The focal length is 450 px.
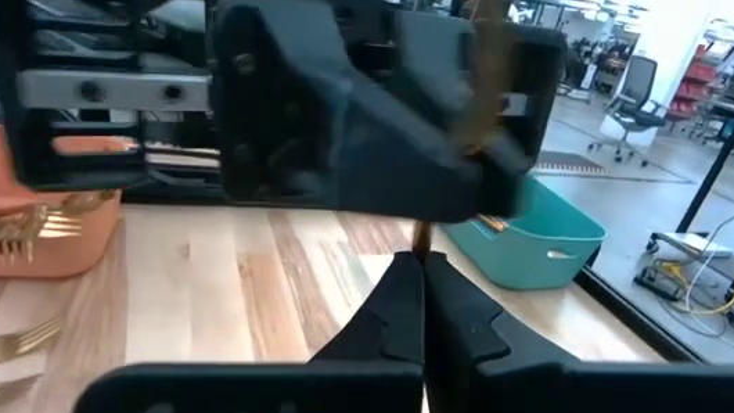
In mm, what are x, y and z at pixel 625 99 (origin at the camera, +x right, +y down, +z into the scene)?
(2662, -1108, 4522)

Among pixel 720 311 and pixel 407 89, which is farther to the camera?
pixel 720 311

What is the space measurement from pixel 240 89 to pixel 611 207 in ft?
13.137

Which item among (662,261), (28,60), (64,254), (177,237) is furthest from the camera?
(662,261)

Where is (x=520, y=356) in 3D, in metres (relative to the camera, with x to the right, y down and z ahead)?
(0.020, 0.020, 0.060)

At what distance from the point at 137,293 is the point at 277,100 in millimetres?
326

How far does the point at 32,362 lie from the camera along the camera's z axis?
12.01 inches

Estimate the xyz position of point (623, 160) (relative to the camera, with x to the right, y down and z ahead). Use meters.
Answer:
(2.830, -0.513, 4.854)

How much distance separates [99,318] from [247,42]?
0.319 m

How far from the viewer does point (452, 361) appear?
0.071 meters

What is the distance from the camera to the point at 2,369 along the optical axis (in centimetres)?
29.6

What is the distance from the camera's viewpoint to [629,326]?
1.625 feet

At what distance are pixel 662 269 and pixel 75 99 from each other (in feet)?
10.401

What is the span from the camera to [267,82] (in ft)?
0.404

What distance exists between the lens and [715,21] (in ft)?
13.257

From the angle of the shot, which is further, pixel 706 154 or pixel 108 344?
pixel 706 154

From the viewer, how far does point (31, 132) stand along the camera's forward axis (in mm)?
123

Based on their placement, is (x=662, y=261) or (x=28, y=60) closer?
(x=28, y=60)

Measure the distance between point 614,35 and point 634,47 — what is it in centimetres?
24.4

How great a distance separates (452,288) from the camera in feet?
0.276

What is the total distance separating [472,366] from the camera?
6.1 centimetres

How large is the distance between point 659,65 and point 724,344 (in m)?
3.278

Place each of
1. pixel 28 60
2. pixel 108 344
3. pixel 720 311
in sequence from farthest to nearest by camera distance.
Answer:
pixel 720 311 > pixel 108 344 > pixel 28 60
